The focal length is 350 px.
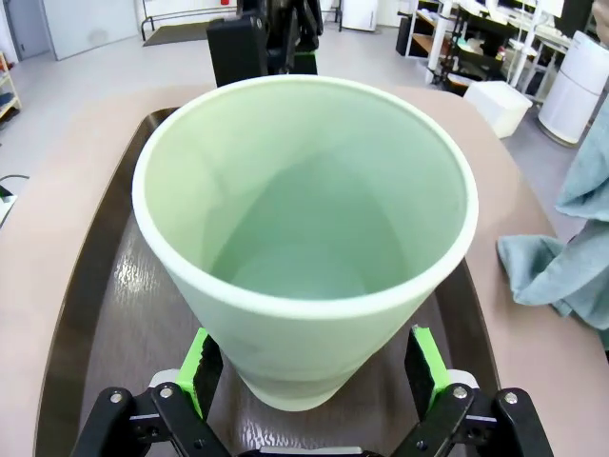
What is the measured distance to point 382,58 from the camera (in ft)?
8.496

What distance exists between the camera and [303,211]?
0.429ft

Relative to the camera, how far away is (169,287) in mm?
231

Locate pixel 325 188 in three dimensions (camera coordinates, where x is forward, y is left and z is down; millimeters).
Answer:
(122, -6, -17)

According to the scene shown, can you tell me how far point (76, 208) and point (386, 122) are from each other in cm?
31.0

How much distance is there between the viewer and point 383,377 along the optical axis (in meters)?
0.197

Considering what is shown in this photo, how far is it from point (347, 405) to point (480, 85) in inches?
86.95

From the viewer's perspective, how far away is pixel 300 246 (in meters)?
0.142

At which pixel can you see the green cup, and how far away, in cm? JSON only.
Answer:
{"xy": [304, 239], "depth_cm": 14.0}

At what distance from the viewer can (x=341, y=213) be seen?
0.419 ft

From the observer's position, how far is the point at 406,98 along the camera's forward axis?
418 mm

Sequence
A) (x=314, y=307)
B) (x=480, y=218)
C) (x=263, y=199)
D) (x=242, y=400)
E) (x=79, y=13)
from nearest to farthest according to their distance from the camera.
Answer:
1. (x=314, y=307)
2. (x=263, y=199)
3. (x=242, y=400)
4. (x=480, y=218)
5. (x=79, y=13)

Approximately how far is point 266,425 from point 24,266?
0.257 m

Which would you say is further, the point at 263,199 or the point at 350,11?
the point at 350,11

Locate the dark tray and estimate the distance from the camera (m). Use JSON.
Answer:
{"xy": [87, 287], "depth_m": 0.213}

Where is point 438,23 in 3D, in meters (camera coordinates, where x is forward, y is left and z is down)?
(2.020, -0.922, -1.528)

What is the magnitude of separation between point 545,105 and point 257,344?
2912 mm

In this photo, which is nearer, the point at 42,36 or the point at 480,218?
the point at 480,218

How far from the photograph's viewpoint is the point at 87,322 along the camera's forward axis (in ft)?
0.665

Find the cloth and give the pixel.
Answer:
(561, 258)
